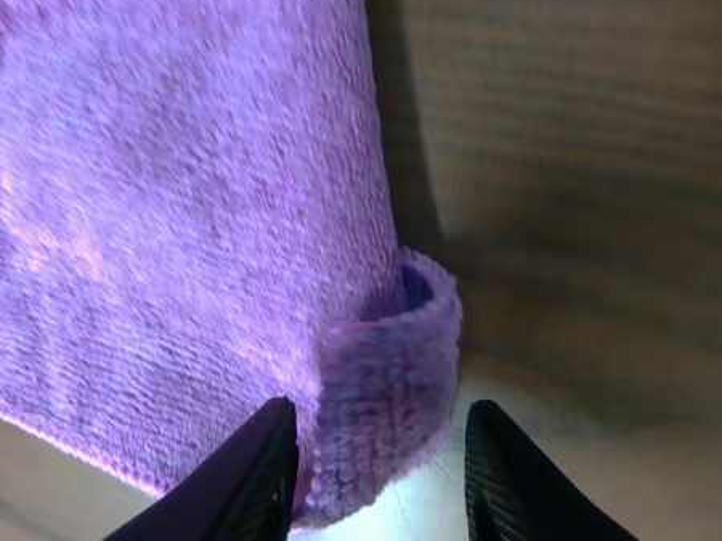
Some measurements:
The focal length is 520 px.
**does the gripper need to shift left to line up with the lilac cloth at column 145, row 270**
yes

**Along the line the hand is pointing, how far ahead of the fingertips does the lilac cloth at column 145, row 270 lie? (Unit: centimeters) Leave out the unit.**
3.2

